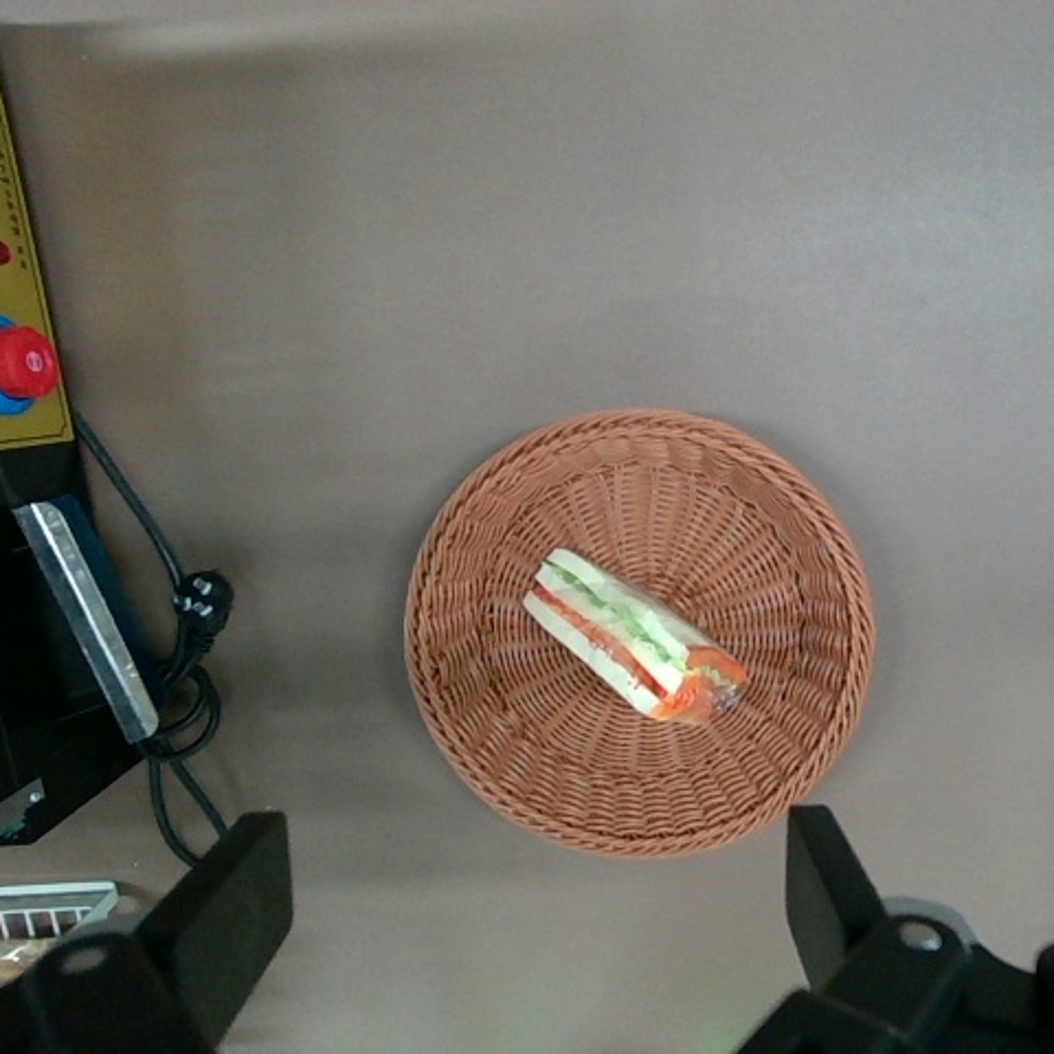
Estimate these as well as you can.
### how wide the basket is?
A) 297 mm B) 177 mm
A

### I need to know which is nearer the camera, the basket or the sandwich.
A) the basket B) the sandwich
B

